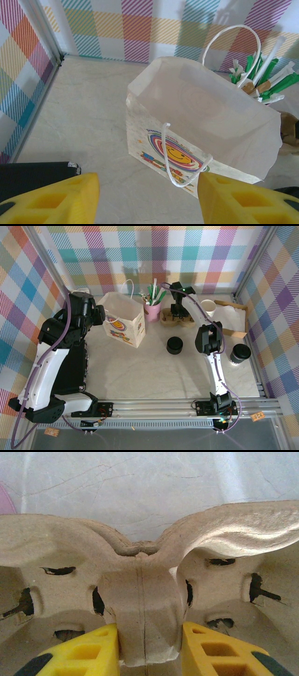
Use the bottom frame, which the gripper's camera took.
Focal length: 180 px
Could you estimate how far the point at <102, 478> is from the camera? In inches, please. 6.0
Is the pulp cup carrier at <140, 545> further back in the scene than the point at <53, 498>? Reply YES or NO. NO
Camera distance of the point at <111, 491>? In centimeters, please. 15.4
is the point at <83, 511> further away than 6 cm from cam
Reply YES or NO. YES
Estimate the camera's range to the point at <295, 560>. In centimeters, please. 10.1
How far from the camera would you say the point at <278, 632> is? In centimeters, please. 11.5
